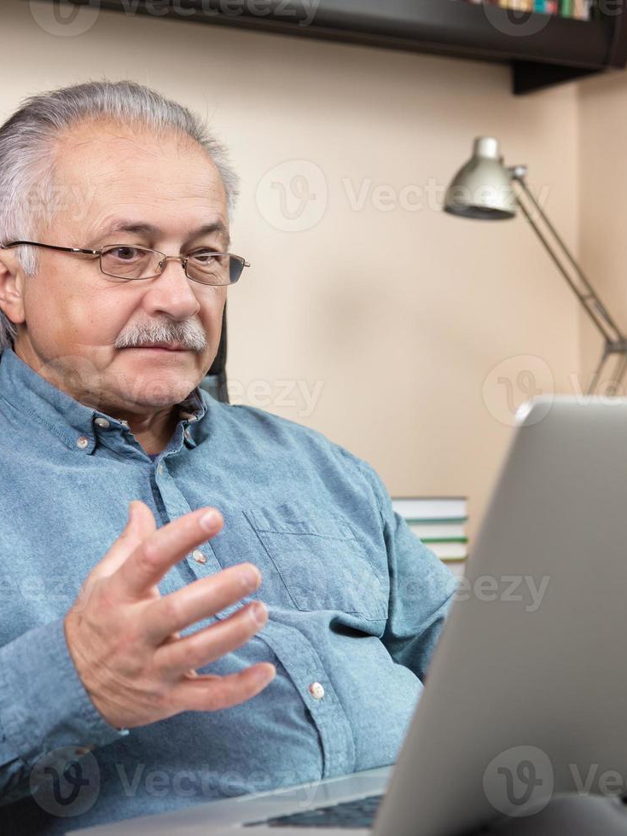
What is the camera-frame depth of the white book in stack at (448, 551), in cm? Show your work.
Edge pixels: (426, 546), (467, 546)
Real size across the view ≈ 6.6 cm
Size in pixels = 467 - 426 = 41 px
Focal length ≈ 1250 px
Distance = focal length × real size / size in pixels = 1250 × 6.6 / 41 = 201.2 cm
